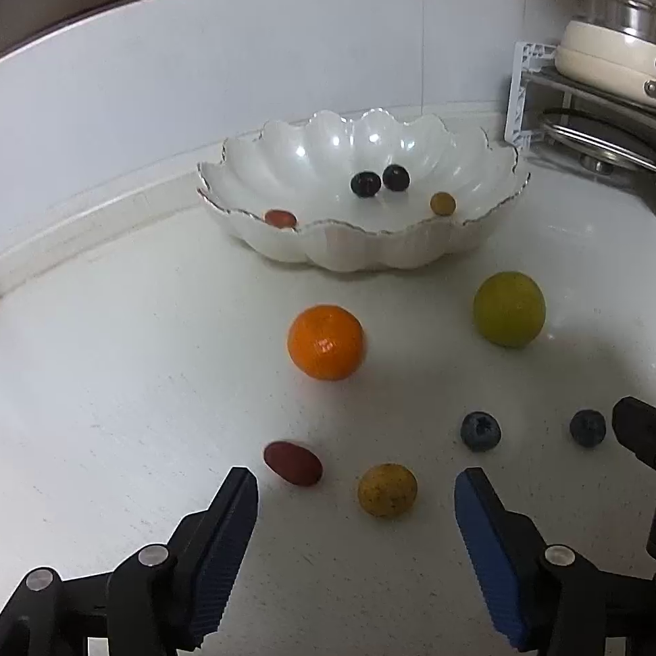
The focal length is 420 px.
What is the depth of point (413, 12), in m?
0.36
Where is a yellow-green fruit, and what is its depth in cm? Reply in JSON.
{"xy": [509, 307], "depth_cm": 24.0}
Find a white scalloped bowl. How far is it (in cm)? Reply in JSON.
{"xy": [469, 235], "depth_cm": 27.4}
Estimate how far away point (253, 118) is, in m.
0.39
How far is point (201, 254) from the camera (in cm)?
35.0
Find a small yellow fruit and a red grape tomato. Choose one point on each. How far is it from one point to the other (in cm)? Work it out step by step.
Small yellow fruit: pixel (388, 490), depth ≈ 18.1 cm
Red grape tomato: pixel (293, 463), depth ≈ 20.0 cm
Gap in the image plane ≈ 4.6 cm
Depth gap = 20.0 - 18.1 = 1.9 cm
Distance = sqrt(gap in the image plane^2 + depth gap^2) = sqrt(4.6^2 + 1.9^2) = 5.0 cm
